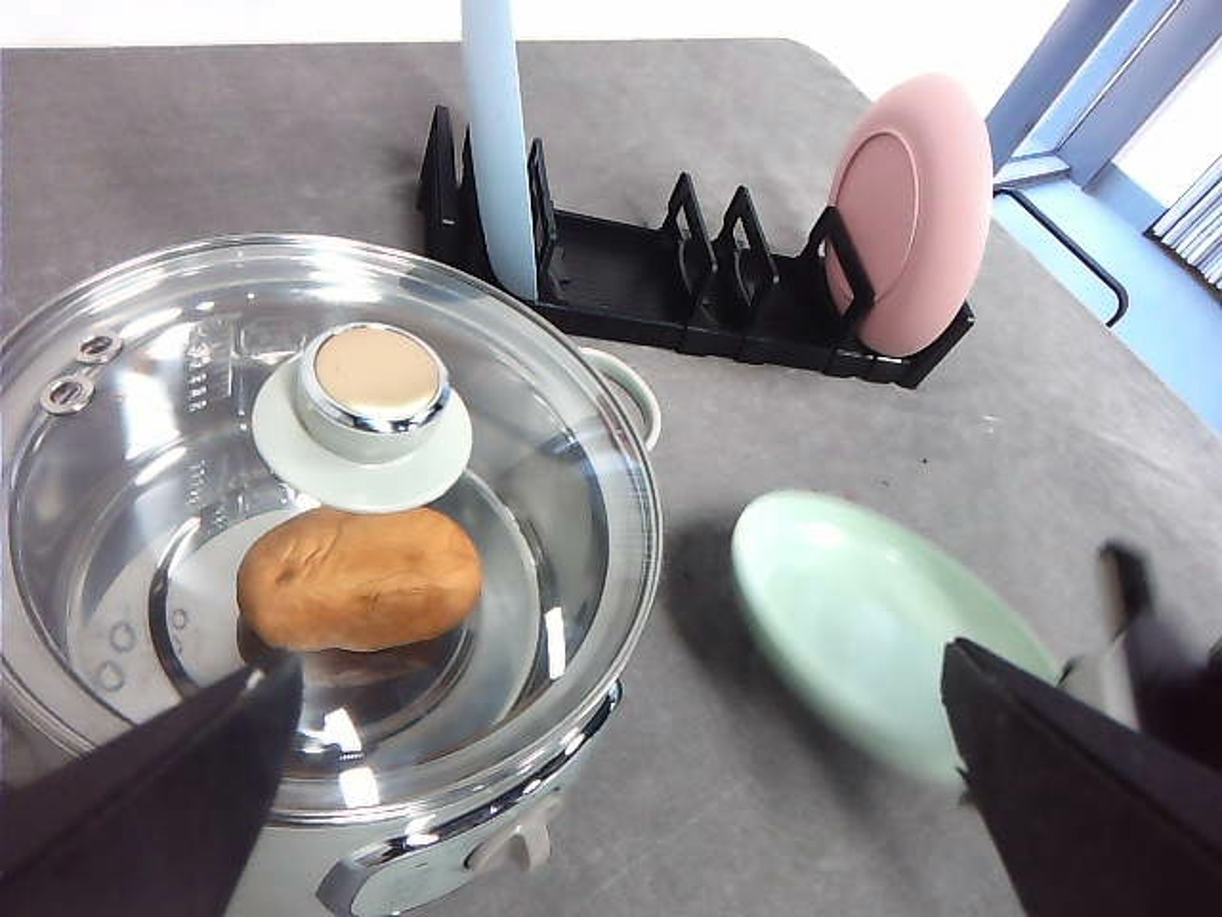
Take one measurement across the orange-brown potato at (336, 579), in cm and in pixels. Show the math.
Real size ≈ 9.4 cm
Endpoints: (237, 579), (480, 579)
Apparent size = 480 - 237 = 243 px
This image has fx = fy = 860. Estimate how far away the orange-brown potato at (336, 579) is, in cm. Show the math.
Depth = focal length × real size / apparent size = 860 × 9.4 / 243 = 33.3 cm
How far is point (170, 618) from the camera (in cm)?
36.5
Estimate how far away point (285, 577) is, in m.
0.337
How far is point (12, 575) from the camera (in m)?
0.271
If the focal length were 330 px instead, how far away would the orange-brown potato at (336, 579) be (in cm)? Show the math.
Depth = focal length × real size / apparent size = 330 × 9.4 / 243 = 12.8 cm
